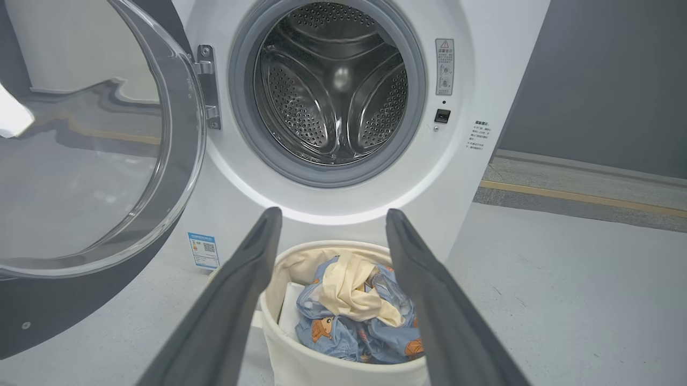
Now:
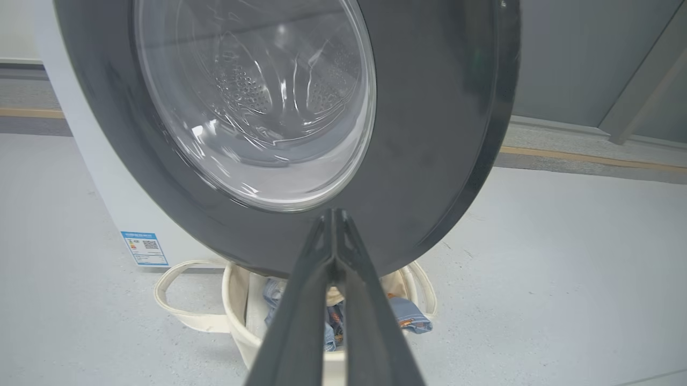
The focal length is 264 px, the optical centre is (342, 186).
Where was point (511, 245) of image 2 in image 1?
[575, 300]
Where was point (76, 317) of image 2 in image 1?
[138, 303]
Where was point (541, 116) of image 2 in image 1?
[615, 163]
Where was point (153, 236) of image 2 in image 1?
[212, 239]
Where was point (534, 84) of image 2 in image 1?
[604, 128]
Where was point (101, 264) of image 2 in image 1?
[167, 261]
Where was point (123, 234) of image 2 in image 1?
[190, 235]
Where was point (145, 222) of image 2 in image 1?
[209, 226]
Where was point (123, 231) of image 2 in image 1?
[190, 233]
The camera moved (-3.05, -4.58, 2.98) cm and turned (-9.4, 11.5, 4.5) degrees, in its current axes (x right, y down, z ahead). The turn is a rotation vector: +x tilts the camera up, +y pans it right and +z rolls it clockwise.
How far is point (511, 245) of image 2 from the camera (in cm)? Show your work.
Same point in image 1: (575, 300)
Lens distortion: too large to triangulate
Depth by eye ≈ 87.0 cm
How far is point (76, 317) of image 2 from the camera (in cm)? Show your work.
Same point in image 1: (138, 303)
Lens distortion: too large to triangulate
Depth by eye ≈ 50.6 cm
